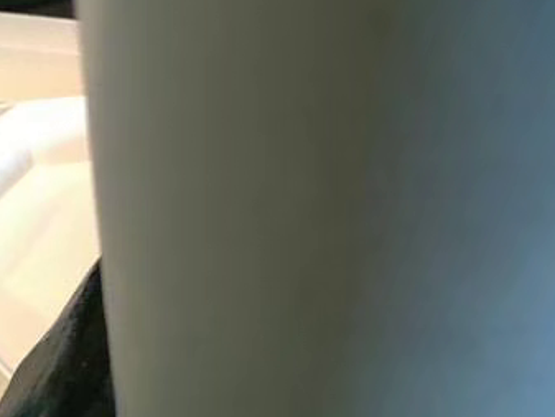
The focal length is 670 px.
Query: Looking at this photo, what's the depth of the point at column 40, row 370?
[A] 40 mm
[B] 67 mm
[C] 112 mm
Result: [B] 67 mm
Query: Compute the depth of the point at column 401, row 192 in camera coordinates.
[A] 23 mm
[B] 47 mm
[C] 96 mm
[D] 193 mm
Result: [B] 47 mm
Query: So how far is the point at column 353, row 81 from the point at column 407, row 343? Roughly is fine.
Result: 21 mm.
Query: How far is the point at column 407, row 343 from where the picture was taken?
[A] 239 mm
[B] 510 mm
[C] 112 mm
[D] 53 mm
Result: [D] 53 mm
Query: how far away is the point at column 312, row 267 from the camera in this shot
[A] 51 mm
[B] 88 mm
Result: [A] 51 mm
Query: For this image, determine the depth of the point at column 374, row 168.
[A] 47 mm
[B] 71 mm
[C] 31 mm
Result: [A] 47 mm
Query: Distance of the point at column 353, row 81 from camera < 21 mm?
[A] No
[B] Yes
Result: [A] No
